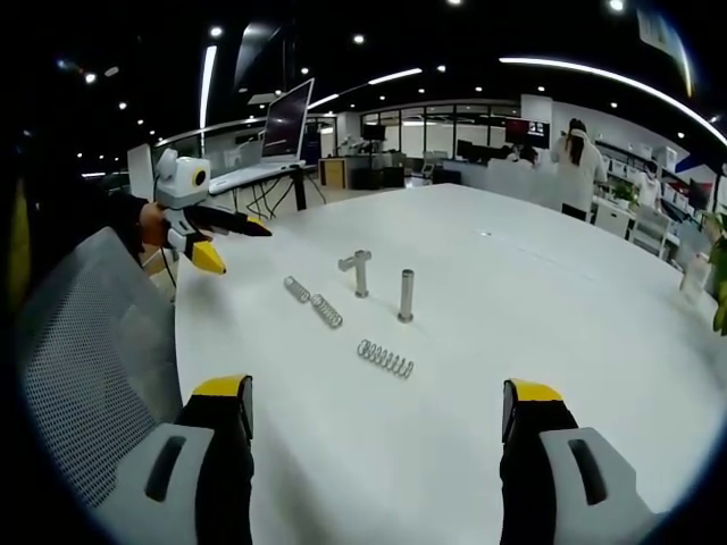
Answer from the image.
- the monitor at 286,119 observed depth: 0.57 metres
- estimated depth of the spot at 398,292: 0.31 metres
- the spot at 200,176/the spot at 428,145 farther from lens: the spot at 428,145
- depth of the spot at 219,149: 4.34 metres
- the spot at 250,276 vs the spot at 360,386 nearer: the spot at 360,386
- depth reading for the spot at 209,203: 0.29 metres
